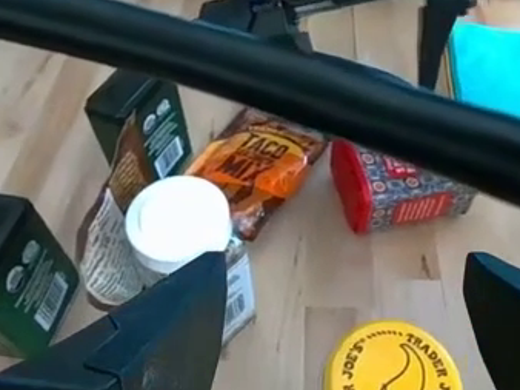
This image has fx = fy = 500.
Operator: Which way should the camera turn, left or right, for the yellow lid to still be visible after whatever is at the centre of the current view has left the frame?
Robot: Right
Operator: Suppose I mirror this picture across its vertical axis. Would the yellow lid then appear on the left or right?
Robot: Left
